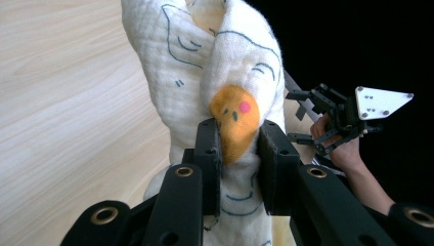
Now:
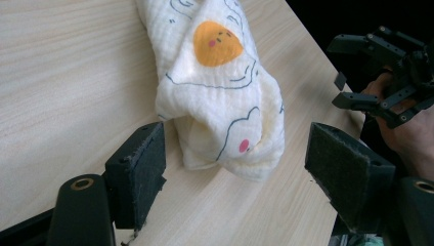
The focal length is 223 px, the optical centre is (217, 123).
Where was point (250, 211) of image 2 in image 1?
hidden
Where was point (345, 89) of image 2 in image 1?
[305, 119]
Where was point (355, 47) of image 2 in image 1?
[301, 97]
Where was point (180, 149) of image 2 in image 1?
hidden
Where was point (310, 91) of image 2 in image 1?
hidden
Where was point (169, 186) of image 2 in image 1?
hidden
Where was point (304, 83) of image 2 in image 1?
hidden
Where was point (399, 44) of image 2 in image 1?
[330, 95]
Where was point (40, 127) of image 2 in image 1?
[107, 175]
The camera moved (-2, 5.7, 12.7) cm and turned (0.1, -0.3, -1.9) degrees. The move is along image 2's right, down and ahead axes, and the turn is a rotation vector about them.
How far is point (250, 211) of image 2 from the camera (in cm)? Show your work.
In image 1: hidden, so can't triangulate
Estimated depth ≈ 20.7 cm
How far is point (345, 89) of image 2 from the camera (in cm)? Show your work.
In image 1: (305, 119)
Lens distortion: small
With the camera's turn undone = (305, 119) rotated by (-0.1, 0.3, 1.9) degrees = (306, 122)
Shift in x = 306 − 345 = -39 px
Pixels from centre = 306 − 217 = 89 px
Depth = (focal length × move right − pixels from centre × move ahead) ÷ shift = (223 × (-2) − 89 × 12.7) ÷ (-39) = (-446 − 1130.3) ÷ (-39) = -1576.3 ÷ (-39) = 40.4 cm
